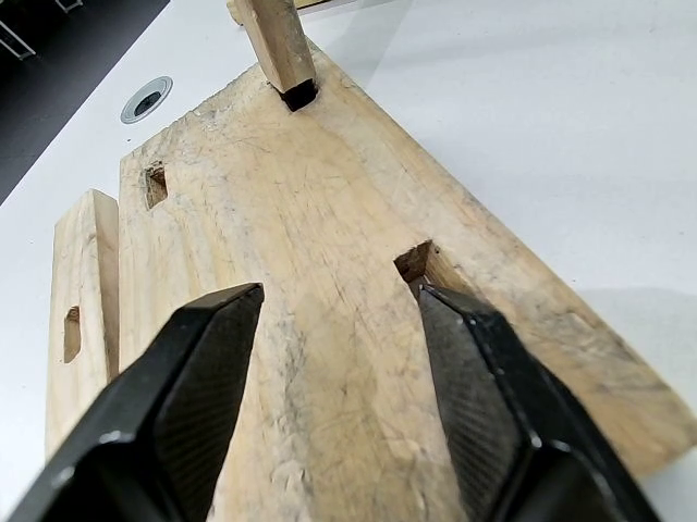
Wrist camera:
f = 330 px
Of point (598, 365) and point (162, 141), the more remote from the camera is point (162, 141).
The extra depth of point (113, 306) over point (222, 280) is 0.020 meters.
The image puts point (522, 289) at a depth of 0.092 meters.
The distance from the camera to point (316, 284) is 0.115 meters.
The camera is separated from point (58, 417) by 0.130 meters.
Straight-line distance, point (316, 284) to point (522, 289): 0.064 meters.
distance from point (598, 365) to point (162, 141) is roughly 0.223 meters
